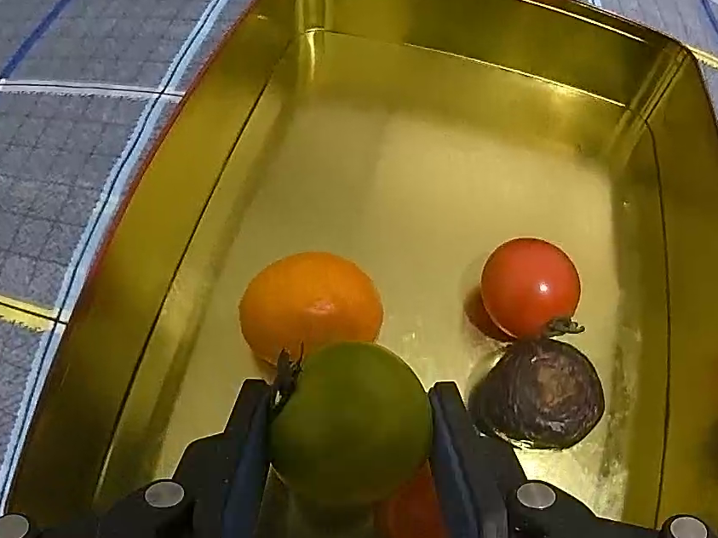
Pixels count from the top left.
Q1. would the green fruit at (352, 433) be more than 1 centimeter across
A1. yes

Q2. How much is the distance from the red tomato at (531, 283) to the green fruit at (352, 433)? Give it in centimetres.
A2. Around 7.6 centimeters.

